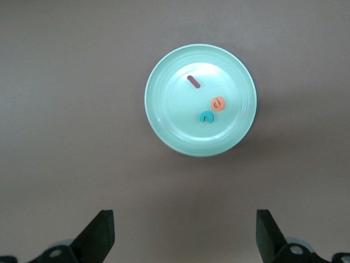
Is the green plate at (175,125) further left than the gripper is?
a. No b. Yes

b. Yes

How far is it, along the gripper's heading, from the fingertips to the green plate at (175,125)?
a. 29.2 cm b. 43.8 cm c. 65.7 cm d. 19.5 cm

a. 29.2 cm

